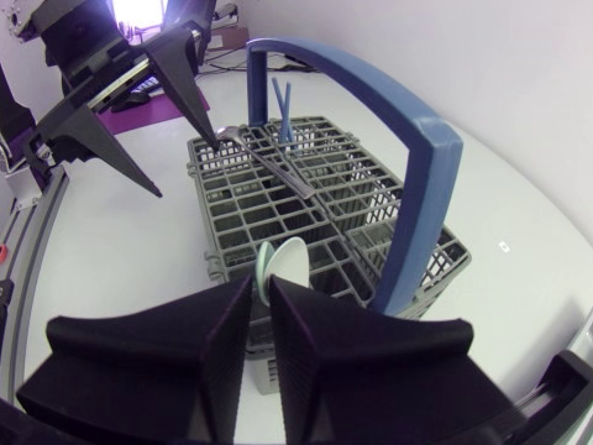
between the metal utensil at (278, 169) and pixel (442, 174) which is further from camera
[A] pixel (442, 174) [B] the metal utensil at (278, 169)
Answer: [B] the metal utensil at (278, 169)
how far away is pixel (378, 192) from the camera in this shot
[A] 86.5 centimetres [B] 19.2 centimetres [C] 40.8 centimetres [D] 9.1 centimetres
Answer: [B] 19.2 centimetres
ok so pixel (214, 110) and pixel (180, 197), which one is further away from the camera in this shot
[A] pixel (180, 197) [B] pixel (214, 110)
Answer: [B] pixel (214, 110)
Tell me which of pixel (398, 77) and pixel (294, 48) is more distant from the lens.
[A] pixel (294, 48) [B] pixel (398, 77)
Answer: [B] pixel (398, 77)
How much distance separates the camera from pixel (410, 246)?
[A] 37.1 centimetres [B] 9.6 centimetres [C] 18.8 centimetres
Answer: [B] 9.6 centimetres
